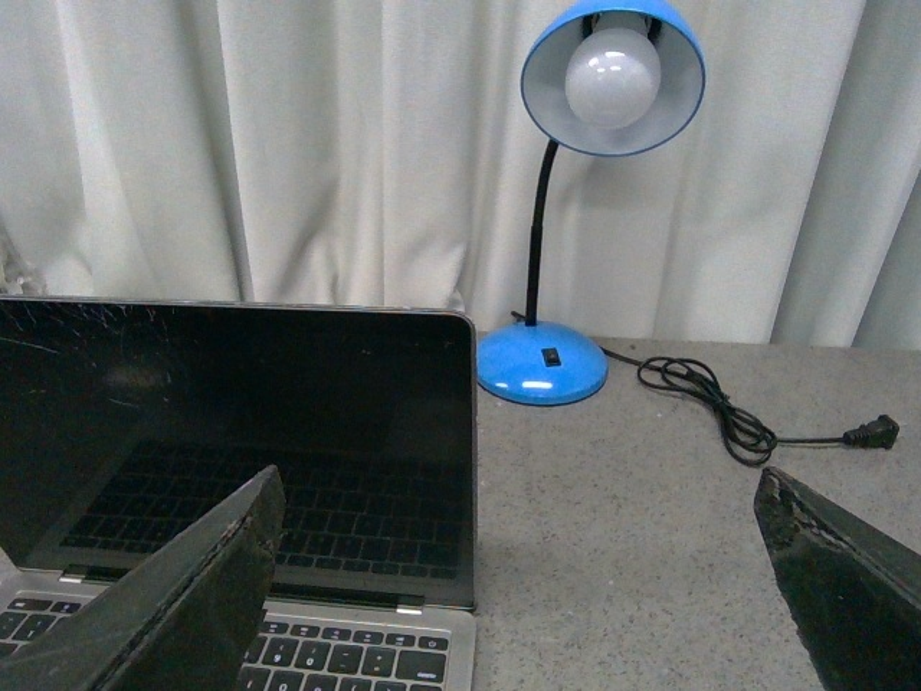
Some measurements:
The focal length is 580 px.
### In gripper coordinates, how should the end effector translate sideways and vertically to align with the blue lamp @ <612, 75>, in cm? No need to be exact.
Right by 8 cm; up by 4 cm

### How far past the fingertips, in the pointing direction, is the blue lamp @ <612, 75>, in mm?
~316 mm

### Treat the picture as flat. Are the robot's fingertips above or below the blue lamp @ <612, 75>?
Below

